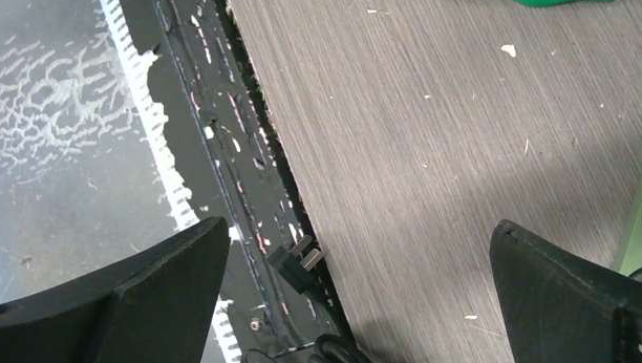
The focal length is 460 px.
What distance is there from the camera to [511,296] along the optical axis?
0.124m

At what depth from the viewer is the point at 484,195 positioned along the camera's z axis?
30.1cm

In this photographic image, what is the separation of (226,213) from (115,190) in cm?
14.6

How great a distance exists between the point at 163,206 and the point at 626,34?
0.403 metres

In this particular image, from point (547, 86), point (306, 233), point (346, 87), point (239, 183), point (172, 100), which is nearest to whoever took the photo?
point (547, 86)

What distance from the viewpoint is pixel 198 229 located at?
13.7cm

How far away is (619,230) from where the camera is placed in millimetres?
261

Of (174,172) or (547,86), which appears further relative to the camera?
(174,172)

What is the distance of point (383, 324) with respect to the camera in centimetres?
34.4

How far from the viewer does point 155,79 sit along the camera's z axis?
0.447 meters

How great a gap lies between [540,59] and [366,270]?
7.66 inches

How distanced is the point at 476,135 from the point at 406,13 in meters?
0.103

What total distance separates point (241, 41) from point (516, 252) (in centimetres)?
35.0

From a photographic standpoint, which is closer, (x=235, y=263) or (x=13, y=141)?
(x=235, y=263)

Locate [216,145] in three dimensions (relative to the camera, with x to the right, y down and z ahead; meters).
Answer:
(-0.092, -0.033, 0.416)

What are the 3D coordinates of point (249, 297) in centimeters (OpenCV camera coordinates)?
(-6.1, 10.1, 40.3)

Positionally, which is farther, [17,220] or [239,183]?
[17,220]

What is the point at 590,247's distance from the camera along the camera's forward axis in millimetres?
270

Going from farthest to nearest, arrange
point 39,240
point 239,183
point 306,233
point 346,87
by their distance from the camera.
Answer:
1. point 39,240
2. point 239,183
3. point 306,233
4. point 346,87

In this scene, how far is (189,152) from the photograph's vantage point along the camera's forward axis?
43.0cm

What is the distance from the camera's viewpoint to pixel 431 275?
0.323 metres

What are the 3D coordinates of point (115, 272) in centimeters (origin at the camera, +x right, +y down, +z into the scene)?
(-4.4, 2.0, 10.3)

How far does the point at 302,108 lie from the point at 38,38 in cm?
35.8
